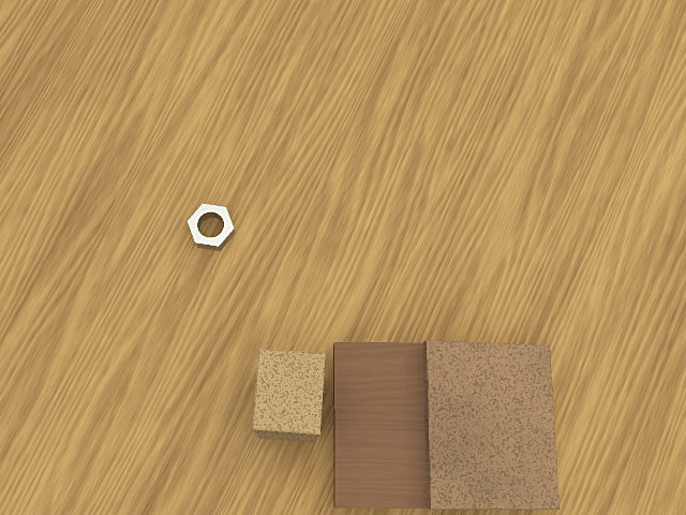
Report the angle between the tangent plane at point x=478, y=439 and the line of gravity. 77 deg
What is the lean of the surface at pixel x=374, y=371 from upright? 90 deg
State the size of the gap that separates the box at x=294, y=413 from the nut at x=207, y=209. 82 millimeters
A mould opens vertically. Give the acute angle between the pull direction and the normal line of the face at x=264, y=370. 1 deg
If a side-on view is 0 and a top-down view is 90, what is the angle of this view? 76 deg
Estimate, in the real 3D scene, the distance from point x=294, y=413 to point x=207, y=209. 172 millimeters
